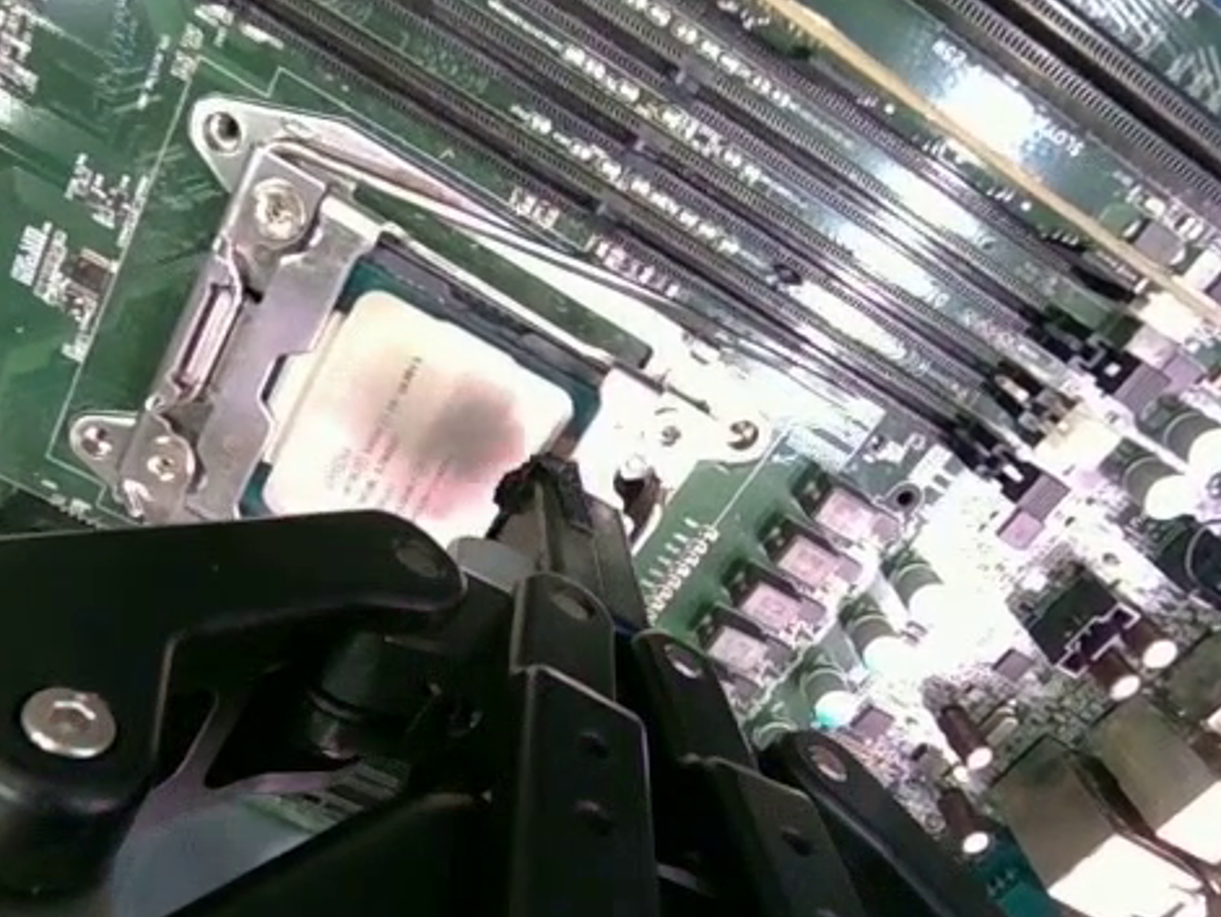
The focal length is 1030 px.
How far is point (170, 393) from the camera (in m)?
0.166
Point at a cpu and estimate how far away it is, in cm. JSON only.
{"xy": [398, 427], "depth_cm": 16.6}
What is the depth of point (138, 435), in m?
0.172
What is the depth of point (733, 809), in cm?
9.8
